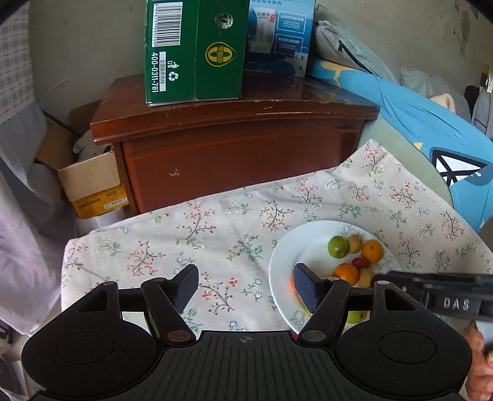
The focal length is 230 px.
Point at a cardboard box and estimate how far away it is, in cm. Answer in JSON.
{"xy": [194, 39], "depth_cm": 18.9}
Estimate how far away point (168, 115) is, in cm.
23.1
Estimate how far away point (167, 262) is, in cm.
28.2
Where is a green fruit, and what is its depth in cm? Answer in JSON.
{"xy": [338, 247], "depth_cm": 29.0}
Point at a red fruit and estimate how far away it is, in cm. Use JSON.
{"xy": [360, 262], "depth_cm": 27.8}
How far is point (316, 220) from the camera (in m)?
0.36
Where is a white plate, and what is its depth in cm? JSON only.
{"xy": [305, 244], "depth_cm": 31.1}
